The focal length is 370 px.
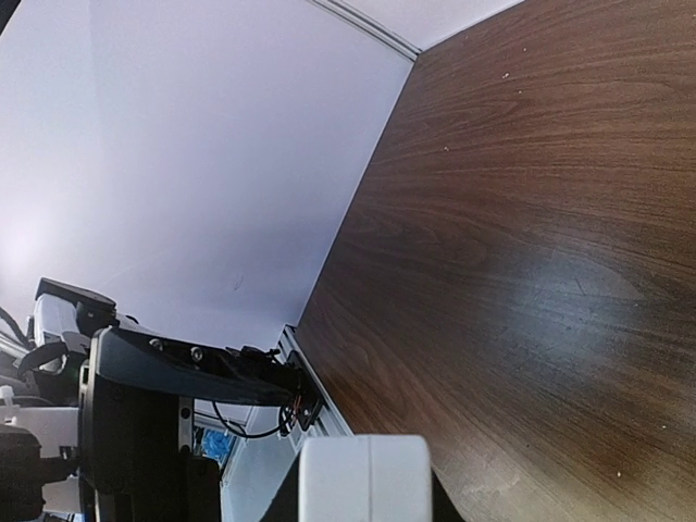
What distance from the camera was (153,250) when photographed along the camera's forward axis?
27.34 inches

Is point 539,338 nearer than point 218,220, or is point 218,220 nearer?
point 539,338

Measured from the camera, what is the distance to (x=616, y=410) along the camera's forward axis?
0.625ft

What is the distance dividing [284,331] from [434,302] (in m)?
0.487

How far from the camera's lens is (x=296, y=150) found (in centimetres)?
76.1

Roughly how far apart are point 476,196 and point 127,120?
0.678 meters

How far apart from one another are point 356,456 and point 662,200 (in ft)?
0.928

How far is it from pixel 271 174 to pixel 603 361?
690 millimetres

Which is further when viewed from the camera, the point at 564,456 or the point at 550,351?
the point at 550,351

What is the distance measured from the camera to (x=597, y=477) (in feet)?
0.586

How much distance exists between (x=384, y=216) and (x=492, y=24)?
0.397 m

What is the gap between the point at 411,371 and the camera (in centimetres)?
40.1

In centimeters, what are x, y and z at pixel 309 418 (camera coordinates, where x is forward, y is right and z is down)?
(54.6, -7.0, 25.2)

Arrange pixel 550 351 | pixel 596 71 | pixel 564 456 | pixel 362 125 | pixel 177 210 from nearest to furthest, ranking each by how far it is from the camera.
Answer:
pixel 564 456 < pixel 550 351 < pixel 596 71 < pixel 177 210 < pixel 362 125

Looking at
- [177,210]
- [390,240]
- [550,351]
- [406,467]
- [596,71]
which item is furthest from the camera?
[177,210]

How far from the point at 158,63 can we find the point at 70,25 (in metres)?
0.254

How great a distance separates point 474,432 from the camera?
289 millimetres

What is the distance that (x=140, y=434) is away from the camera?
0.417ft

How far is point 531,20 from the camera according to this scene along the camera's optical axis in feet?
1.387

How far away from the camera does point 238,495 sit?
70.8cm

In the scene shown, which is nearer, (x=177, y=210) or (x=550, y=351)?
(x=550, y=351)

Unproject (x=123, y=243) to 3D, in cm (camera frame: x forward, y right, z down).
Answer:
(66.8, -48.0, -3.3)

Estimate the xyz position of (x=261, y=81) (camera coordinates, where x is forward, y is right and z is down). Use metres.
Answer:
(0.708, -0.196, -0.379)
